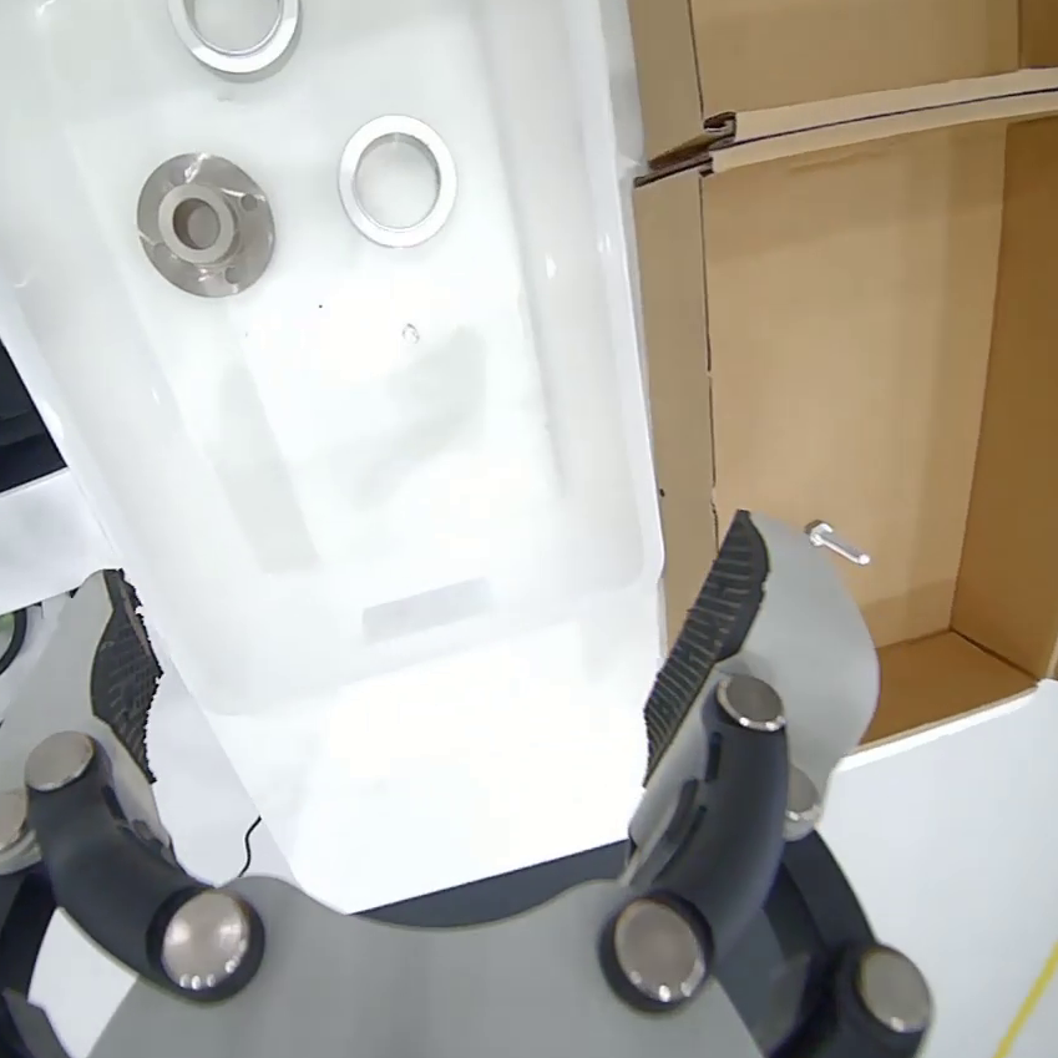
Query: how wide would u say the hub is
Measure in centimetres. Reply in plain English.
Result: Roughly 5.6 cm.
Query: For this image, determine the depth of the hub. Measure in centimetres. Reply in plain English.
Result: I'd estimate 24.3 cm.
